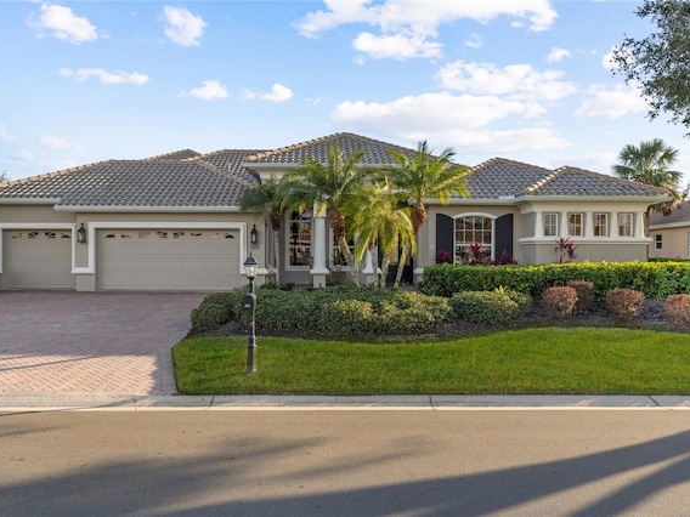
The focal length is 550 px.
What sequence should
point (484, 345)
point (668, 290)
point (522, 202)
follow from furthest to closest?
point (522, 202)
point (668, 290)
point (484, 345)

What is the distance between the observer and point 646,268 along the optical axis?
1264cm

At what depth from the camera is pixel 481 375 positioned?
7954 mm

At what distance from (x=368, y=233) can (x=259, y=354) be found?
4.32m

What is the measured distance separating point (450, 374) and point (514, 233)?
503 inches

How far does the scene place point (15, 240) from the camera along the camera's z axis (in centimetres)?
1967

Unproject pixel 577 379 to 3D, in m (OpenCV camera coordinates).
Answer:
(3.32, 1.73, 7.87)

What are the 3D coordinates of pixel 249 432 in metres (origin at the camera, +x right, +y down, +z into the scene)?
(-1.04, 1.89, 5.97)

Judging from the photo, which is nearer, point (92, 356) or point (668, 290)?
point (92, 356)

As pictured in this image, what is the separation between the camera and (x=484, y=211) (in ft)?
64.1

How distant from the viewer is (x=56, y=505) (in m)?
4.24

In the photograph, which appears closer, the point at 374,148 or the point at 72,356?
the point at 72,356

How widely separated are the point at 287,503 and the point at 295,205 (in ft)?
32.7

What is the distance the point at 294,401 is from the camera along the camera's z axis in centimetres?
722

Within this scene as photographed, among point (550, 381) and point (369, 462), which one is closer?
point (369, 462)

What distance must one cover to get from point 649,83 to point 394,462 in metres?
9.34

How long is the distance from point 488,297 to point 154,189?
45.2 ft

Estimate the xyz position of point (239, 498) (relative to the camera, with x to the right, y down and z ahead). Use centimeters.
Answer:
(-84, 191, 437)

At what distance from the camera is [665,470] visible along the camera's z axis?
4974 mm

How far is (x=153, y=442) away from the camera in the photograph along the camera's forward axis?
5.65m

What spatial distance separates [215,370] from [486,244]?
13638 millimetres

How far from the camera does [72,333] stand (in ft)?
37.9

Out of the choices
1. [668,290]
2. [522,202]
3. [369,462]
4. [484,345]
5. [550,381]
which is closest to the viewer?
[369,462]
